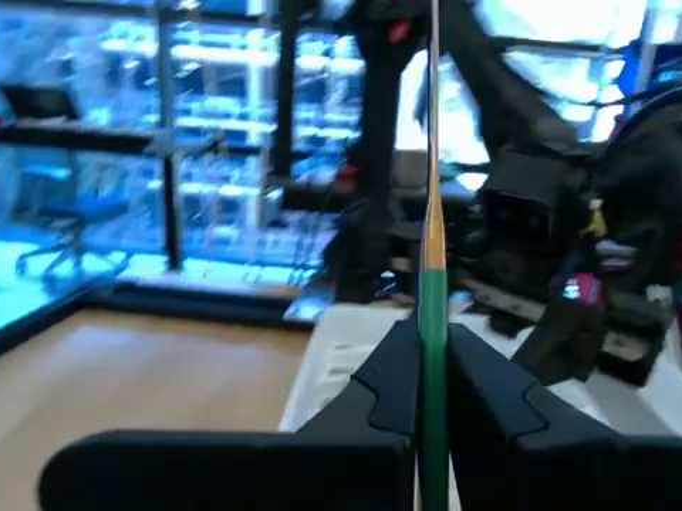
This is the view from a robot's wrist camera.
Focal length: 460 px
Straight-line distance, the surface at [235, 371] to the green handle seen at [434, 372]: 45cm.
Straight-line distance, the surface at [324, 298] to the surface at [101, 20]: 326cm.
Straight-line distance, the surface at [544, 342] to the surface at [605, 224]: 10cm.
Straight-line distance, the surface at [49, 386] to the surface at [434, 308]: 49cm.
